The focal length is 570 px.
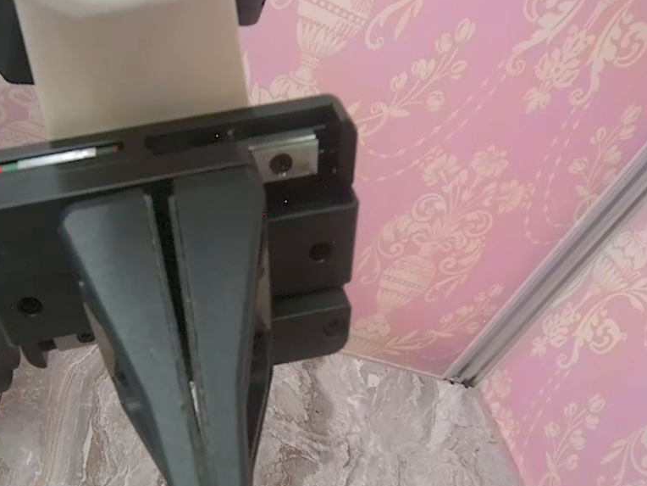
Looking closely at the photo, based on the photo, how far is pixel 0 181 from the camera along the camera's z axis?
0.126m

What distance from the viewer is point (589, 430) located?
82.6cm

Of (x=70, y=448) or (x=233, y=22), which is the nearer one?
(x=233, y=22)

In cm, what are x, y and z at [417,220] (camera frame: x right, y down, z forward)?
(12.4, -2.3, 85.4)

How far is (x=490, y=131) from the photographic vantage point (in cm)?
80.1

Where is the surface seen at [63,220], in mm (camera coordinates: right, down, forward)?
(-58, -5, 120)

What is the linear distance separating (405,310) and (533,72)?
0.355m

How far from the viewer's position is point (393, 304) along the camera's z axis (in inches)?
36.66

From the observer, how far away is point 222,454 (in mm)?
99

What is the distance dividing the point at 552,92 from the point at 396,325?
0.373 m

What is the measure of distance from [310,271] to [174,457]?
0.077m

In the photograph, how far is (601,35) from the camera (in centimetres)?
76.4

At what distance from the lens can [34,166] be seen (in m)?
0.131

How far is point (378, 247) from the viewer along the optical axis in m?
0.864

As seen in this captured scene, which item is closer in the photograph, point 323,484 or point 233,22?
point 233,22

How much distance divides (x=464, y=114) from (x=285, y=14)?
257mm

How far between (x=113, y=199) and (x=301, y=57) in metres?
0.602

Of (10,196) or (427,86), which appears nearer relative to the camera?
(10,196)

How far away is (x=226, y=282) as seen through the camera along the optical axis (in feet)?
0.384

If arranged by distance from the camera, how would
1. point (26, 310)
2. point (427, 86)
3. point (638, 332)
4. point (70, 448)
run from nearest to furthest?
point (26, 310) < point (70, 448) < point (427, 86) < point (638, 332)

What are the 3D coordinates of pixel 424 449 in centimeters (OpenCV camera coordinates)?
(13.6, 27.1, 79.6)

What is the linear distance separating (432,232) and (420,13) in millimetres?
284

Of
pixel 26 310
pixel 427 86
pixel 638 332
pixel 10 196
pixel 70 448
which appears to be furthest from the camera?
pixel 638 332
